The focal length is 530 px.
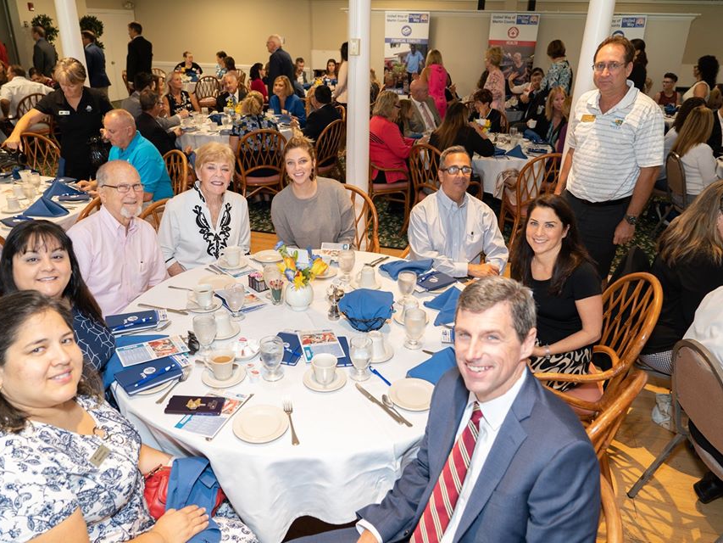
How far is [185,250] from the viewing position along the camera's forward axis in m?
3.17

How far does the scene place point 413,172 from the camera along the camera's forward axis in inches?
200

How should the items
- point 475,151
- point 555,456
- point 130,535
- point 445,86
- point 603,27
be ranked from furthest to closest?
1. point 445,86
2. point 475,151
3. point 603,27
4. point 130,535
5. point 555,456

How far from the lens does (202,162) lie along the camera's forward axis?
310 centimetres

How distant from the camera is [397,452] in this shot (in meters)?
1.62

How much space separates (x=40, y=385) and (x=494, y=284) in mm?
1196

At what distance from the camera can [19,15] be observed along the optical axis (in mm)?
11990

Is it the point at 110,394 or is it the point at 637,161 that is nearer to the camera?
the point at 110,394

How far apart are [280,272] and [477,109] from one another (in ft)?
16.8

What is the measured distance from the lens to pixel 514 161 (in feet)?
17.1

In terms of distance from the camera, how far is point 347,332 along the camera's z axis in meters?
2.21

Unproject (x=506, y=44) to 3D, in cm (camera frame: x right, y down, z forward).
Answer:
(329, -516, 1203)

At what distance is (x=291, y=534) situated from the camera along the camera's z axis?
2289 millimetres

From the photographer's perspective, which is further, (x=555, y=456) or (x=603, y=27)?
(x=603, y=27)

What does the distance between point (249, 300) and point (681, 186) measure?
4362mm

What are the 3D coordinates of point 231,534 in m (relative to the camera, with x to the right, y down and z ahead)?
(-0.40, 0.82, 1.64)

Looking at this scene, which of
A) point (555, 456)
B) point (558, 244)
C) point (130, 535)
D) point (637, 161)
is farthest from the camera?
point (637, 161)

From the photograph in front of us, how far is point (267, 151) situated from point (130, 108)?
1757 millimetres

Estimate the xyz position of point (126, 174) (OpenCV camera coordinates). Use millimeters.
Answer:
(-1204, -497, 2698)

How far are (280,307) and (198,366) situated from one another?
0.54 meters

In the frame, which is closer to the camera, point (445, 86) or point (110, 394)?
point (110, 394)

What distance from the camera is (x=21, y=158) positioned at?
4285 mm

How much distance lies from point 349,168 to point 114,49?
1179 cm
